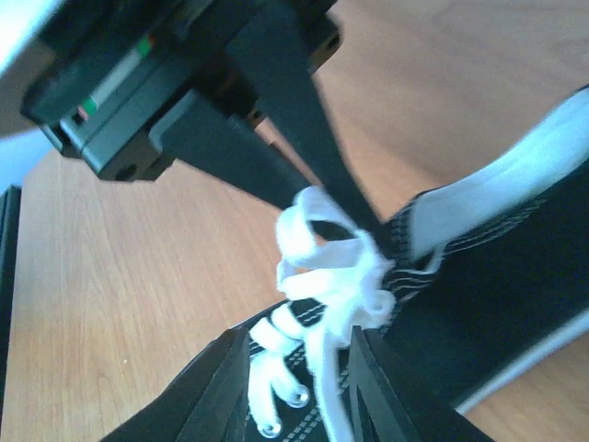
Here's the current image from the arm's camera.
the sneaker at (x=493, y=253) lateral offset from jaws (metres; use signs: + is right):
0.07
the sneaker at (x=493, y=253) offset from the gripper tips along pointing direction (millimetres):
48
